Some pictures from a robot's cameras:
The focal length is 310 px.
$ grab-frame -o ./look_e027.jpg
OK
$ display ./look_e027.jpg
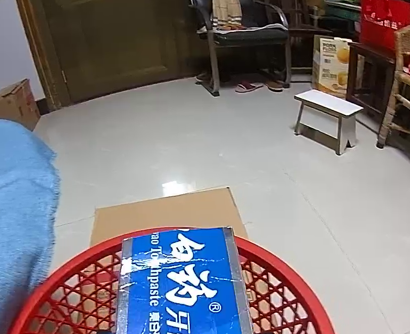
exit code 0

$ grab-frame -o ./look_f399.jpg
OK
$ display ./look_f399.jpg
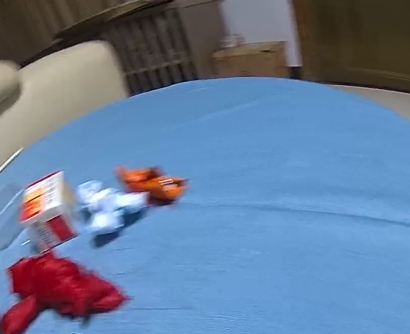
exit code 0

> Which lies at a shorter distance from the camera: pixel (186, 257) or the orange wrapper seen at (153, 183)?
pixel (186, 257)
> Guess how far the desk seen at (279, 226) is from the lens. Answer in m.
0.25
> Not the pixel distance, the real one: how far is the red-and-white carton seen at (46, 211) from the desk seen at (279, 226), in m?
0.22
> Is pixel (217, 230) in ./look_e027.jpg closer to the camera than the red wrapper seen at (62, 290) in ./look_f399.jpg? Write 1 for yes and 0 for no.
1
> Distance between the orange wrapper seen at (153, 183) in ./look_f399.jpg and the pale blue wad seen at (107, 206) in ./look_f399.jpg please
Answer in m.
0.05
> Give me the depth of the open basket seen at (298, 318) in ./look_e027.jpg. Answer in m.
0.20
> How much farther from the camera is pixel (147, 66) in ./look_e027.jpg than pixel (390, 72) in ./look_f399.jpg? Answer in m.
0.45
